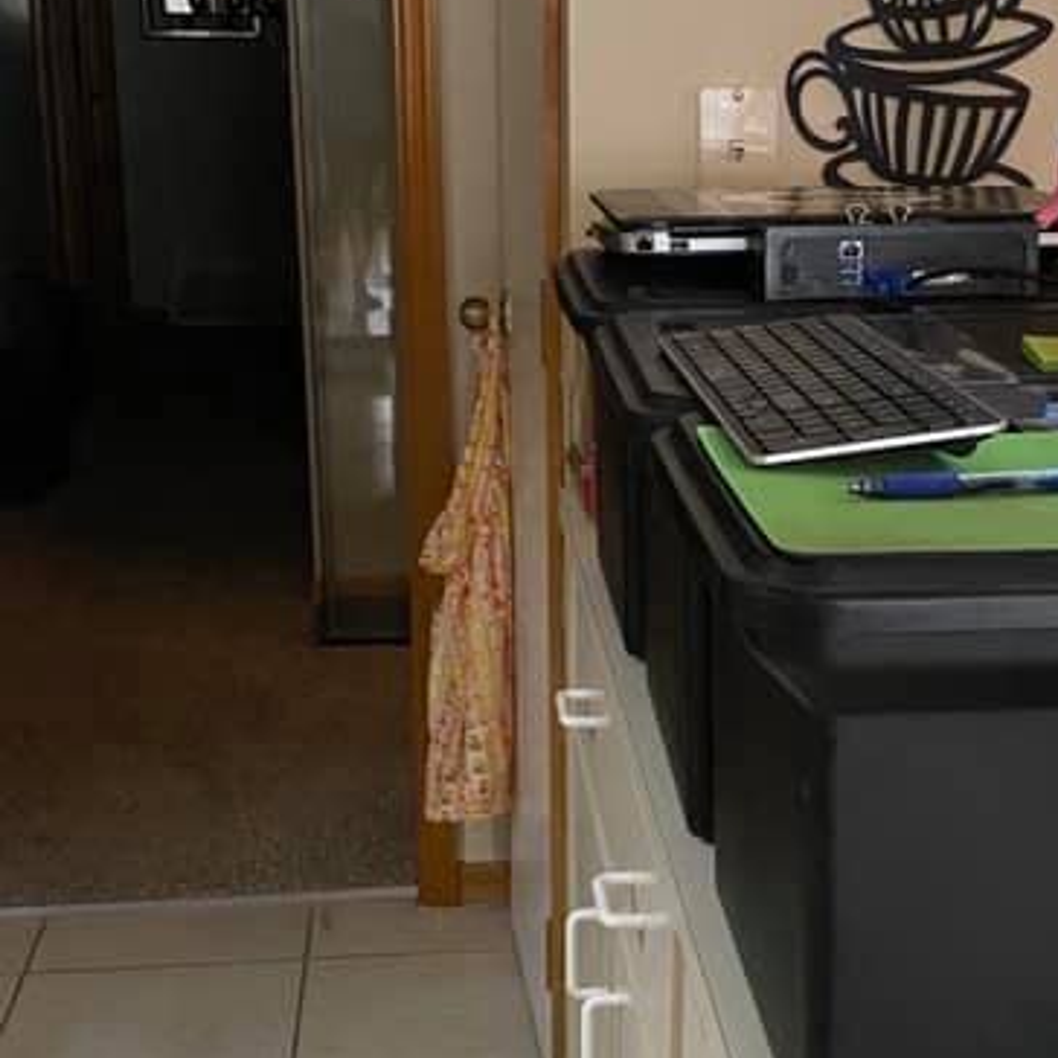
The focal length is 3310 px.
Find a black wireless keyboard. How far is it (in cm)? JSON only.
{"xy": [821, 390], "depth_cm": 159.1}
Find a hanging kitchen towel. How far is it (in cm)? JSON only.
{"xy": [475, 614], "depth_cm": 338.5}
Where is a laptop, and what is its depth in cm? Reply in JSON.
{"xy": [783, 207], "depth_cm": 227.4}
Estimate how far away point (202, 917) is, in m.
3.692
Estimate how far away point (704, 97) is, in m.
2.511
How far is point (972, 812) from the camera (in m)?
1.356
